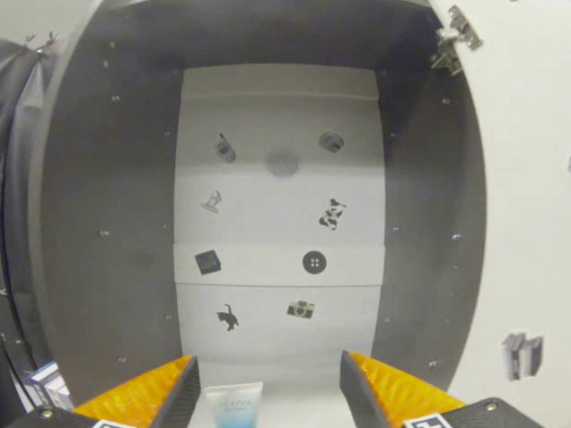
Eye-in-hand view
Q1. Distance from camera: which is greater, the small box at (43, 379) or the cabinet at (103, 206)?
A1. the small box

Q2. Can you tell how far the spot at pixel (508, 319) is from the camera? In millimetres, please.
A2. 164 mm

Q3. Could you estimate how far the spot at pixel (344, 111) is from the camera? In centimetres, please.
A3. 49.3 cm

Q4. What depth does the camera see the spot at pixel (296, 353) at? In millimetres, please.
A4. 446 mm

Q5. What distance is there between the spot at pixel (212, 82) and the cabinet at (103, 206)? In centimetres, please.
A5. 36.3 cm

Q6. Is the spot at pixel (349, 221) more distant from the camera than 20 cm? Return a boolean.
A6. true

